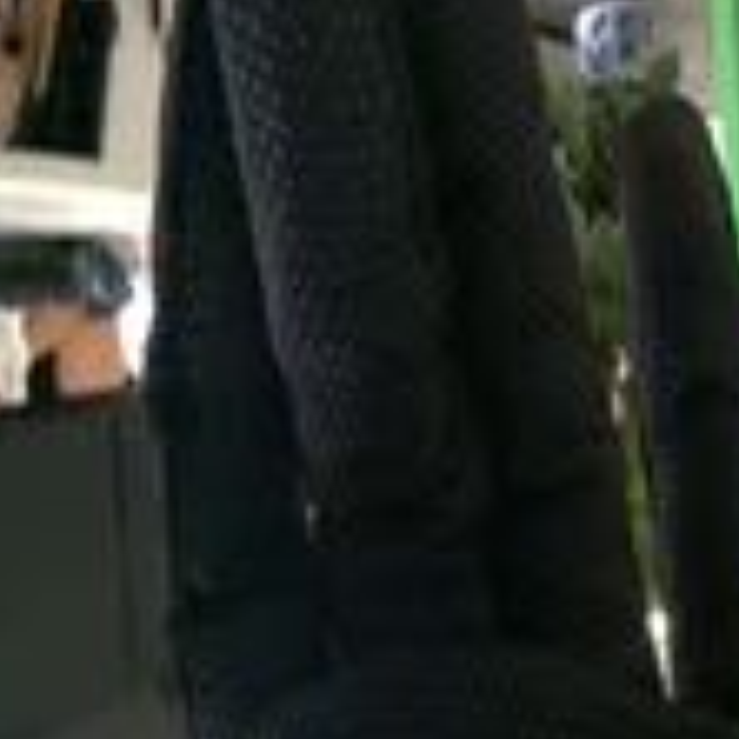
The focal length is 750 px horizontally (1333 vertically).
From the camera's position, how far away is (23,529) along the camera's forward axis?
0.704 m

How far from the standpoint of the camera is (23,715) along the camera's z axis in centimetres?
69.4

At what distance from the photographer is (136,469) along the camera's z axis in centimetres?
75.3

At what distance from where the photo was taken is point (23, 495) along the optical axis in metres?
0.705

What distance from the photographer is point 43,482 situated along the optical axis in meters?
0.714
